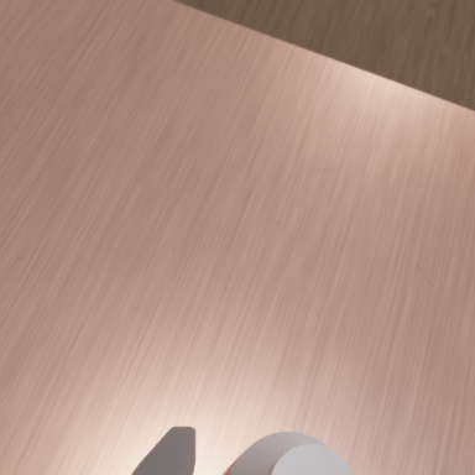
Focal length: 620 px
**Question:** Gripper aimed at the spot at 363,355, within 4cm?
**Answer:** No.

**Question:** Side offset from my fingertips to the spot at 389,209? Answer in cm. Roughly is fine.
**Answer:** From here, 7cm right.

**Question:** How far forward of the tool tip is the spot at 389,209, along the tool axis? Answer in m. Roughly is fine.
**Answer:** 0.27m in the pointing direction.

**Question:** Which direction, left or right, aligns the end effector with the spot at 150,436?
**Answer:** That's left.

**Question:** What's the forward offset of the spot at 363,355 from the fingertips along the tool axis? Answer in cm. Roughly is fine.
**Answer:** About 21cm.

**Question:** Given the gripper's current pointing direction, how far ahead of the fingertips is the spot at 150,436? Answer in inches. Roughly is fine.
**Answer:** 7in more.

